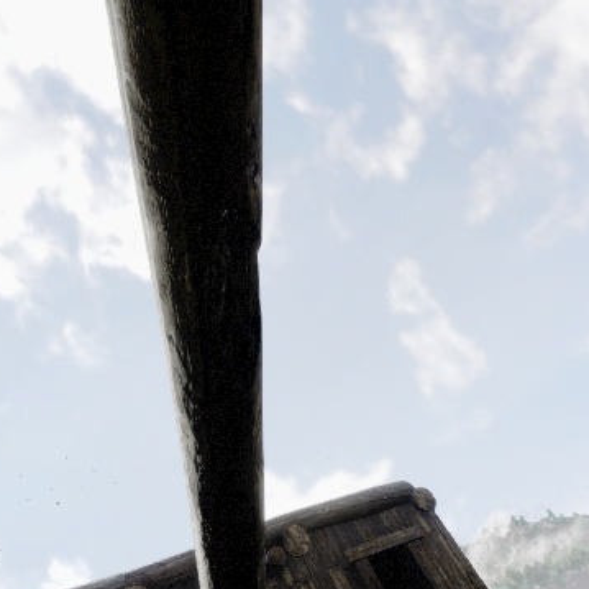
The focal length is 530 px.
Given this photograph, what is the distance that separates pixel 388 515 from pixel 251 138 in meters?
7.23

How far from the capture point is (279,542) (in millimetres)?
7150

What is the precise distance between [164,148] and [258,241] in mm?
558

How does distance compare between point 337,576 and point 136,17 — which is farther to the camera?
point 337,576

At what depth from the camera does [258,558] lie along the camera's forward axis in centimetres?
338

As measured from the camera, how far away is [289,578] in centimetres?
674

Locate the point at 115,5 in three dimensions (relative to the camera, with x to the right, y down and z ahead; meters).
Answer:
(-0.48, -0.79, 1.70)

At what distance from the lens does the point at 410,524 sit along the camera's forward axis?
302 inches

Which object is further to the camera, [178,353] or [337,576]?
[337,576]

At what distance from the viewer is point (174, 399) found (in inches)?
101

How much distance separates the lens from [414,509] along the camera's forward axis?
7923 mm

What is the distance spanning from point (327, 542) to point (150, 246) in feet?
21.1

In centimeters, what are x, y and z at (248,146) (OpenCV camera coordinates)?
(-14, -49, 196)

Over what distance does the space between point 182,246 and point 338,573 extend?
6.39 meters

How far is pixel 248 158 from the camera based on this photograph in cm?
198

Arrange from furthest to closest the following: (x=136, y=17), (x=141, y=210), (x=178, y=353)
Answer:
(x=178, y=353)
(x=141, y=210)
(x=136, y=17)

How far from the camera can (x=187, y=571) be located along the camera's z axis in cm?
664

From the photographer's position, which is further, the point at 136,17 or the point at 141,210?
the point at 141,210

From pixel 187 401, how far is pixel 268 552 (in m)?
5.42

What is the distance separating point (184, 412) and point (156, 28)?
1580 mm

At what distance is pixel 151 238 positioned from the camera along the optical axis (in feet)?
6.86

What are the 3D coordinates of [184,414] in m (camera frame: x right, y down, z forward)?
(-0.51, 0.59, 2.57)

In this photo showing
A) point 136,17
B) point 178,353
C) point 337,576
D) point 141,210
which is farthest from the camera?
point 337,576
